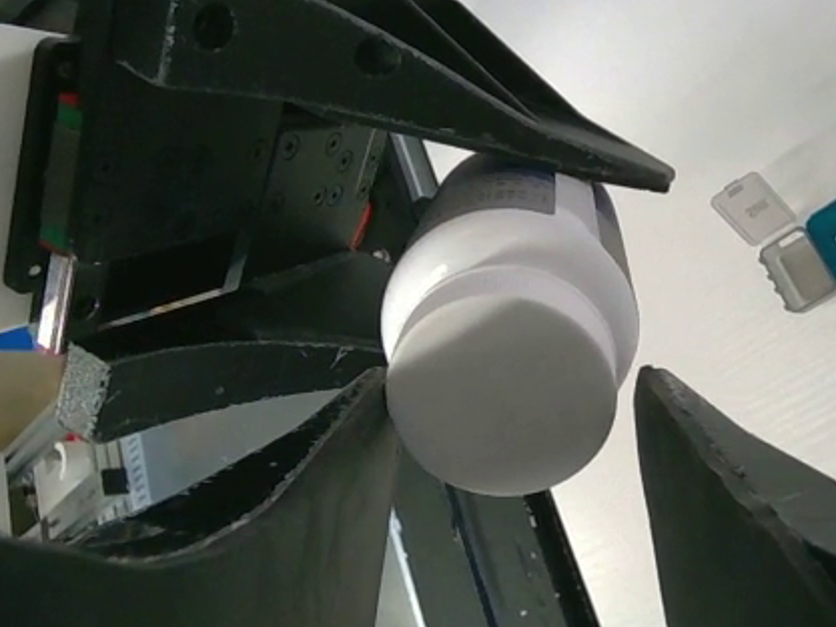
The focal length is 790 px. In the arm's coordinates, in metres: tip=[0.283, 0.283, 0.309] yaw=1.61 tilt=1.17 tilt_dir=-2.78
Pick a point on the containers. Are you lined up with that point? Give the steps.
Containers: pixel (826, 253)
Going straight down, the gripper lands at: (517, 382)
Gap right in the image ≈ -0.017 m (as if seen from straight overhead; perspective puts the point's pixel right of the landing spot)
Gap up in the image ≈ 0.077 m
Image right, in the arm's axes = (cos(yaw), sin(yaw)) = (cos(1.61), sin(1.61)) = (-0.039, 0.999)
Image up, in the arm's axes = (-sin(yaw), cos(yaw)) = (-0.999, -0.039)
Move = gap right × image right + gap up × image up = -0.017 × (-0.039, 0.999) + 0.077 × (-0.999, -0.039) = (-0.076, -0.020) m
Target = tip + move = (0.283, 0.283) + (-0.076, -0.020) = (0.207, 0.263) m
Distance to move = √((-0.076)² + (-0.020)²) = 0.079 m
Lined up (within 0.02 m)? 0.079 ≥ 0.02, so no
